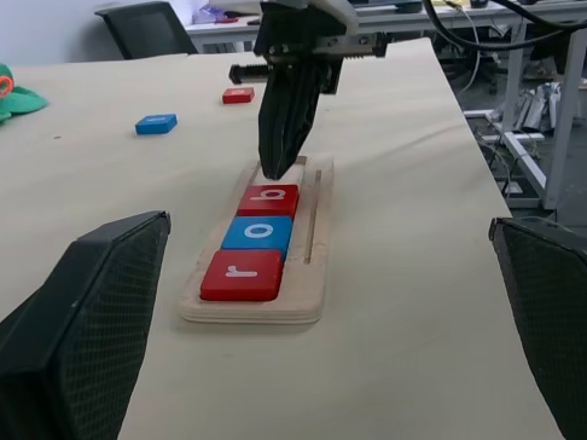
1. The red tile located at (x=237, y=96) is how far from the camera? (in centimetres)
48 centimetres.
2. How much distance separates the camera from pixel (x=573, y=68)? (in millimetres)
1272 millimetres.
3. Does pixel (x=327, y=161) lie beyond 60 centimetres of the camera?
No.
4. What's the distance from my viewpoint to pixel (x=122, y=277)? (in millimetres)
74 millimetres.
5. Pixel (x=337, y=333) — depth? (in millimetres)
184 millimetres.
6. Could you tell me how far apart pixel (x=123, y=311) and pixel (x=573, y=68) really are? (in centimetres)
150 centimetres.
